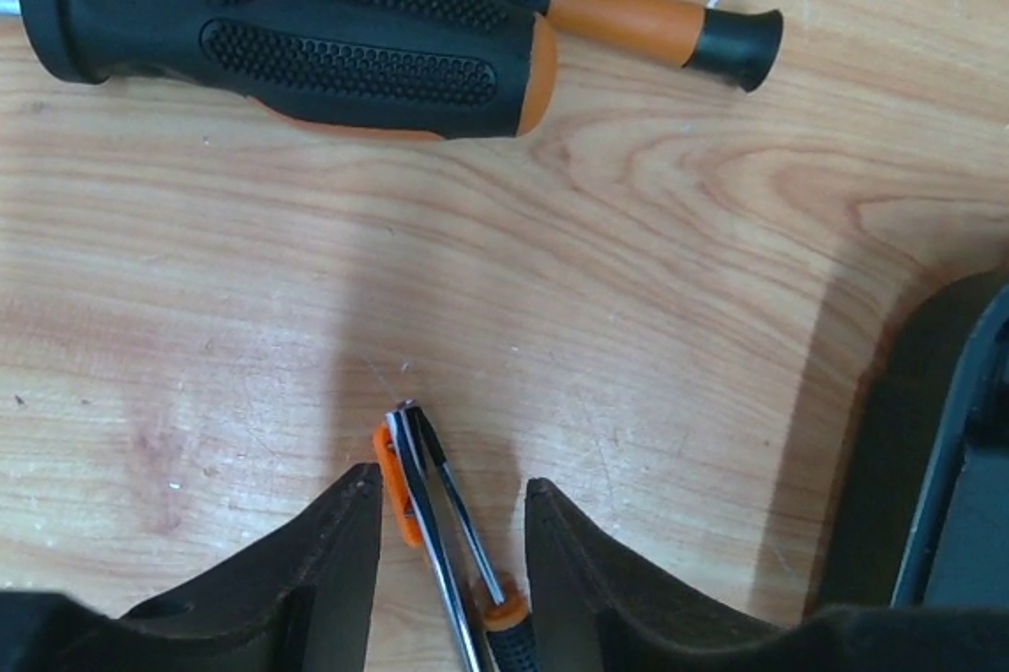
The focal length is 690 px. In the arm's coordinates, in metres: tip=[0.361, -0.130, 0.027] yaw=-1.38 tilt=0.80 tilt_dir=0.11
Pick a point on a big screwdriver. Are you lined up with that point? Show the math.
Big screwdriver: pixel (386, 53)
Where the gripper would land if lowered straight down: (447, 480)
Error right in the picture ≈ -0.015 m
Error up in the picture ≈ 0.082 m
Picture right, in the arm's axes = (cos(yaw), sin(yaw)) = (cos(-1.38), sin(-1.38)) = (0.190, -0.982)
Picture up, in the arm's axes = (-sin(yaw), cos(yaw)) = (0.982, 0.190)
Move = error right × picture right + error up × picture up = -0.015 × (0.190, -0.982) + 0.082 × (0.982, 0.190) = (0.078, 0.030) m
Goal = tip + move = (0.361, -0.130) + (0.078, 0.030) = (0.439, -0.100) m
Length of the move = √(0.078² + 0.030²) = 0.084 m
Lined up (within 0.02 m)? 0.084 ≥ 0.02, so no
